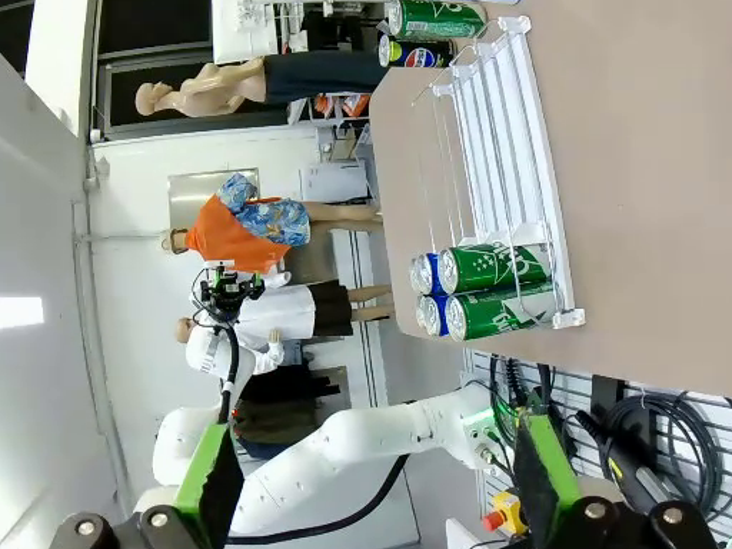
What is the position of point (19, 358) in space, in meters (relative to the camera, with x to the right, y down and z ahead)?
(-2.084, 0.513, 2.600)

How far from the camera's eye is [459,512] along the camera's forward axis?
3.682 m

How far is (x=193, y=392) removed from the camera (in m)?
4.326

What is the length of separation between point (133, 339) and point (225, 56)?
249.1 cm

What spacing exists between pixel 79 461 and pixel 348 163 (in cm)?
332.3

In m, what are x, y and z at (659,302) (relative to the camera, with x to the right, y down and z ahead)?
(0.280, 0.028, 0.440)

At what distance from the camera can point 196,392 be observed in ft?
14.207

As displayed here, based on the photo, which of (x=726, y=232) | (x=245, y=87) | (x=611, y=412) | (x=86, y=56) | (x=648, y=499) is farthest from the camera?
(x=86, y=56)

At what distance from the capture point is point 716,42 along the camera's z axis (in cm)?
32.0

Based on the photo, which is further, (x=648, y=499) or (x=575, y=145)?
(x=648, y=499)

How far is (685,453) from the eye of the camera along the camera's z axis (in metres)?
0.572

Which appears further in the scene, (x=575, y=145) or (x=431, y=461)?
(x=431, y=461)

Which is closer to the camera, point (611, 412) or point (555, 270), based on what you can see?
point (555, 270)

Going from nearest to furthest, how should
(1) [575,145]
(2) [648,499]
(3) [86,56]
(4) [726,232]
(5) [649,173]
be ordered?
(4) [726,232] < (5) [649,173] < (1) [575,145] < (2) [648,499] < (3) [86,56]

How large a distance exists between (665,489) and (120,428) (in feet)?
14.853

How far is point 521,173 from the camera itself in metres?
0.637

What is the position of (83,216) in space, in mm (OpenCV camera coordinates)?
(-2446, -484, 4007)

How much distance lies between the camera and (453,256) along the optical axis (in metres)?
0.571

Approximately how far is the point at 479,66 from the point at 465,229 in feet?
0.870

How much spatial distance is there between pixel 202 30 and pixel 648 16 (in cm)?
480.8

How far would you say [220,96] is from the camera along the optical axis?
2372 mm

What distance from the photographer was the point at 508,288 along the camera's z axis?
1.917ft

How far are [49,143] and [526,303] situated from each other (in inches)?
155.93
